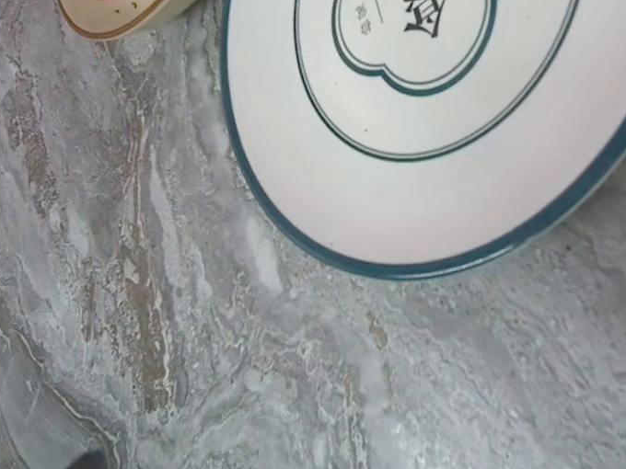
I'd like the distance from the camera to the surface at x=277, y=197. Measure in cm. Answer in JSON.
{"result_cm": 22.6}

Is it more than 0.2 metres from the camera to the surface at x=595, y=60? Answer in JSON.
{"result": false}

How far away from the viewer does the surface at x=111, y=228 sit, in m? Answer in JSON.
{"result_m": 0.338}

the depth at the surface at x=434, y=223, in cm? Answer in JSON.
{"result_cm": 18.5}

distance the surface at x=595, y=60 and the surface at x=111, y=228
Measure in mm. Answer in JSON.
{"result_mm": 259}

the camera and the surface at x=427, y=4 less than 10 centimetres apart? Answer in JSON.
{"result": false}

